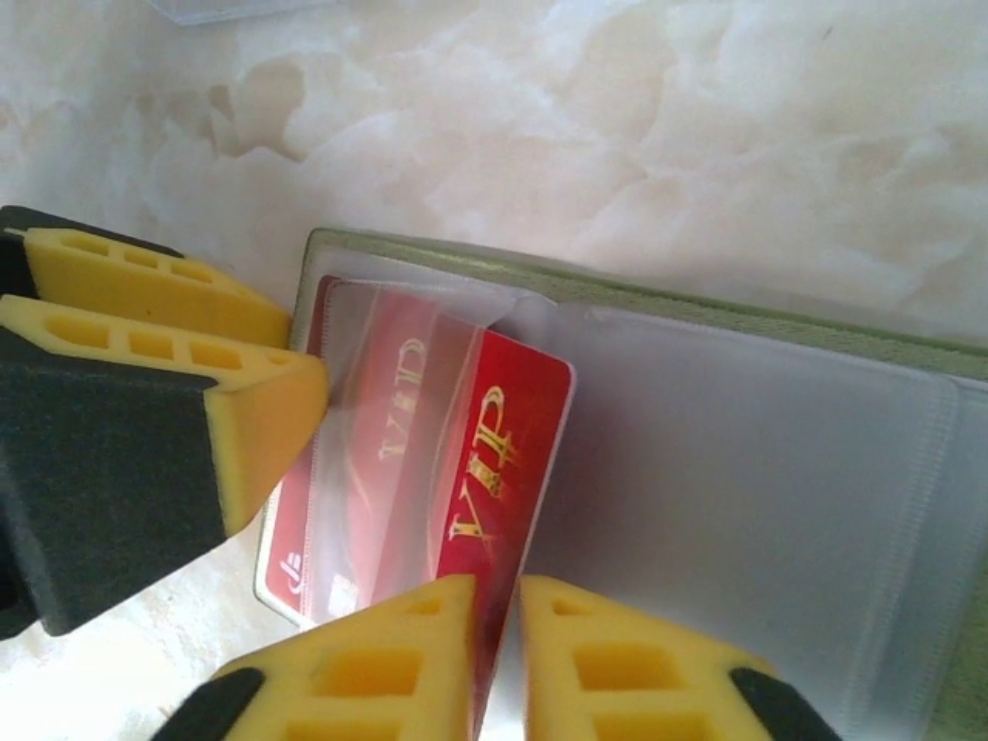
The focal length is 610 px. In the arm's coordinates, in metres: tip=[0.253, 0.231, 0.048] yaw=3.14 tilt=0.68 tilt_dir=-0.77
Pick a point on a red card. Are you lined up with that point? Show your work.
Red card: at (494, 448)
Spot straight below the gripper: (512, 596)
Offset right in the picture ≈ -0.004 m
Offset up in the picture ≈ 0.024 m
Picture right, in the arm's axes = (cos(yaw), sin(yaw)) = (cos(3.14), sin(3.14)) = (-1.000, 0.002)
Picture up, in the arm's axes = (-sin(yaw), cos(yaw)) = (-0.002, -1.000)
Move = offset right · picture right + offset up · picture up = -0.004 · (-1.000, 0.002) + 0.024 · (-0.002, -1.000) = (0.004, -0.024) m
Goal = tip + move = (0.253, 0.231) + (0.004, -0.024) = (0.257, 0.207) m
Length of the move = √(0.004² + (-0.024)²) = 0.024 m
Lined up (within 0.02 m)? 0.024 ≥ 0.02, so no
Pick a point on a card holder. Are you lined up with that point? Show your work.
Card holder: at (740, 465)
Spot straight below the gripper: (512, 596)
Offset right in the picture ≈ 0.030 m
Offset up in the picture ≈ 0.019 m
Picture right, in the arm's axes = (cos(yaw), sin(yaw)) = (cos(3.14), sin(3.14)) = (-1.000, 0.002)
Picture up, in the arm's axes = (-sin(yaw), cos(yaw)) = (-0.002, -1.000)
Move = offset right · picture right + offset up · picture up = 0.030 · (-1.000, 0.002) + 0.019 · (-0.002, -1.000) = (-0.030, -0.019) m
Goal = tip + move = (0.253, 0.231) + (-0.030, -0.019) = (0.223, 0.212) m
Length of the move = √((-0.030)² + (-0.019)²) = 0.036 m
Lined up (within 0.02 m)? 0.036 ≥ 0.02, so no
